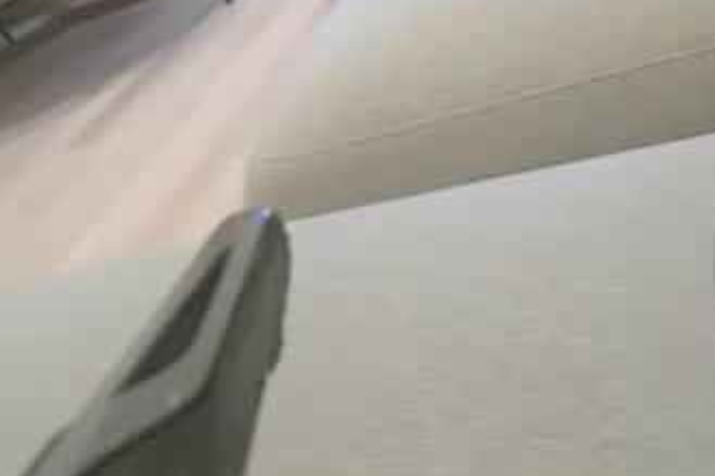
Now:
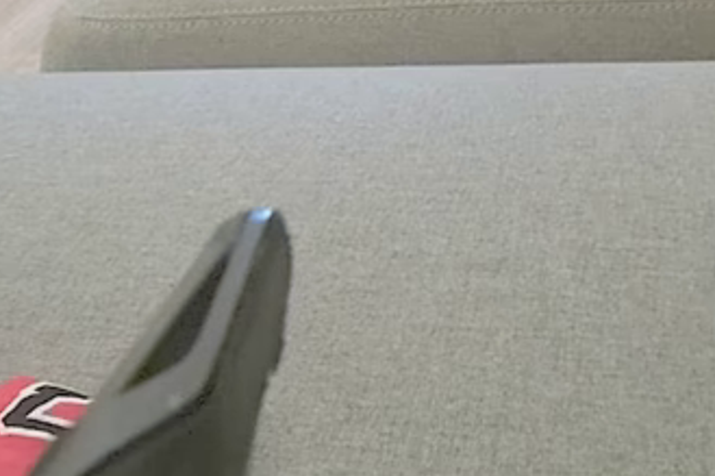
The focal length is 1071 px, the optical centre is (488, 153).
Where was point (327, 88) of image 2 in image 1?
[511, 208]
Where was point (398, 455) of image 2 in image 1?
out of view
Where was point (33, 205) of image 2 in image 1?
hidden
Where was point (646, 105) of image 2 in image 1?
out of view
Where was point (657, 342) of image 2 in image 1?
out of view
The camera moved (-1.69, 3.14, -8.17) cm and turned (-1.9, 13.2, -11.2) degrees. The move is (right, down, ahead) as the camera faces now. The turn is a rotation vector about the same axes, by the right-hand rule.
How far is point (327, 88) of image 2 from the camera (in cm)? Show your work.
Same point in image 1: (511, 208)
Lens distortion: small
Without the rotation = (511, 208) rotated by (1.9, -13.2, 11.2) degrees = (255, 152)
Disparity in x = 255 - 327 = -72 px
Pixels from centre = 255 - 488 = -233 px
Depth = (focal length × move right - pixels from centre × move ahead) / disparity = (1071 × (-1.69) - (-233) × (-8.17)) / (-72) = (-1809.99 - 1903.61) / (-72) = -3713.6 / (-72) = 51.6 cm
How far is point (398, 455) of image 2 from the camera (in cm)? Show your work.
Same point in image 1: out of view, so can't triangulate
Estimated depth ≈ 29.6 cm
